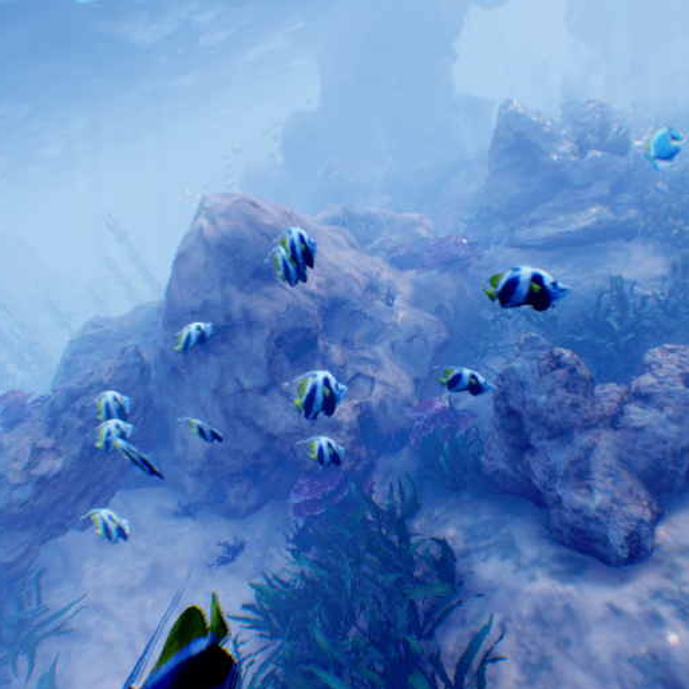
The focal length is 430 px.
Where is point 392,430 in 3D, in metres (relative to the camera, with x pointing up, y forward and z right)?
(-1.86, 9.37, 1.09)

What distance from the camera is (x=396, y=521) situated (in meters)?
6.22

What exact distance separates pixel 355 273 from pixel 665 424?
24.7ft

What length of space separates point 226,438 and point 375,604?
14.5ft

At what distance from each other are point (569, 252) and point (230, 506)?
10.4 meters

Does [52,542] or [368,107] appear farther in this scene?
[368,107]

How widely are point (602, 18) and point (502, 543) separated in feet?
118

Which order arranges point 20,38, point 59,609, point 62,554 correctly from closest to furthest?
point 59,609 → point 62,554 → point 20,38

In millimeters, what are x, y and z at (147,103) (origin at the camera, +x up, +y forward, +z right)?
(16483, 29639, -13308)

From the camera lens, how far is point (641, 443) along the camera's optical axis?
18.4 ft

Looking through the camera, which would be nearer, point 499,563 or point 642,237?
point 499,563

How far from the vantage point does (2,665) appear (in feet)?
22.9

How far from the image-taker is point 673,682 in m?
3.84

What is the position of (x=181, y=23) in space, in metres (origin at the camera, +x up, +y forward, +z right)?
(14.36, 19.18, -7.22)

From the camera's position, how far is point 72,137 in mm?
30054

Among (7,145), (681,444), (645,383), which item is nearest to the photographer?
(681,444)

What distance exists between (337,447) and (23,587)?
22.6 feet

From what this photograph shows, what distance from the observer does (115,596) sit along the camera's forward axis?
8097mm

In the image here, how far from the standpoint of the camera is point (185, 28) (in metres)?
19.9

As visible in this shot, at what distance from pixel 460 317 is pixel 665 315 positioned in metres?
4.68

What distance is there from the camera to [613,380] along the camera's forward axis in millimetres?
8319

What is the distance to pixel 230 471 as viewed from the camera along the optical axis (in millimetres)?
9080

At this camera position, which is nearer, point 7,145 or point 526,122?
point 526,122
